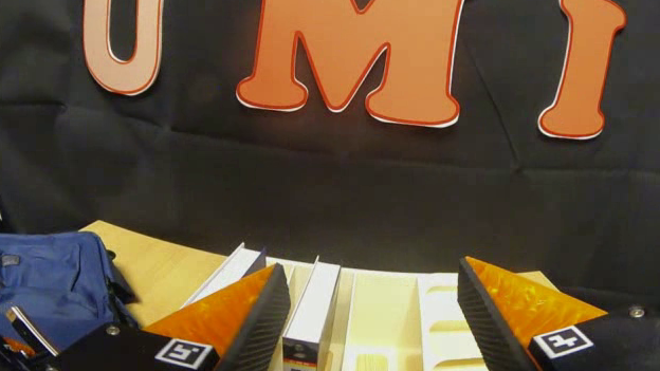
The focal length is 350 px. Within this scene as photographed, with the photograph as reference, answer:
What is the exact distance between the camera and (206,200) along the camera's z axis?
0.659m

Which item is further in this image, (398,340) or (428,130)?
(428,130)

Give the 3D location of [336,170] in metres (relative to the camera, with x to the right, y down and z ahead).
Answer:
(0.012, -0.028, 0.582)

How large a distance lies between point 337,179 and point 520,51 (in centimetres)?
39.0

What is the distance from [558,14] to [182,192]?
0.792 m

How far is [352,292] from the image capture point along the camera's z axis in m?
0.418

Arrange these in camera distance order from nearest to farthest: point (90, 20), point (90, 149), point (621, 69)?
point (621, 69)
point (90, 20)
point (90, 149)

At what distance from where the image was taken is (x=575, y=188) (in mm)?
534

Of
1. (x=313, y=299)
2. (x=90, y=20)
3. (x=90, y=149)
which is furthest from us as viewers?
(x=90, y=149)

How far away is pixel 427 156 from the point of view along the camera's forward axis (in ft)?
1.785

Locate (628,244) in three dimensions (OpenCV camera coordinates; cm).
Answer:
(71.2, 22.1, 58.7)

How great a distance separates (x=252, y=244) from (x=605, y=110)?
0.759 meters

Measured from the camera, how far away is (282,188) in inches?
24.34

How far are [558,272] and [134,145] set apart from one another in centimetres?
99.7

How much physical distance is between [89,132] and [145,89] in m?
0.236

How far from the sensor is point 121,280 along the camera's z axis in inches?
19.77

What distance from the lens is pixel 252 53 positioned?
1.616 ft

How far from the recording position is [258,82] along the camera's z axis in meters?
0.510

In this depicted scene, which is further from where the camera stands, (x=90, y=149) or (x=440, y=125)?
(x=90, y=149)

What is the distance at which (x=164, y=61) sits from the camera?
52.1cm

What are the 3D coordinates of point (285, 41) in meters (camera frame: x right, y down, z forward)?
(-0.073, -0.244, 0.470)

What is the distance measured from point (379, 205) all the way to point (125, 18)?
638mm
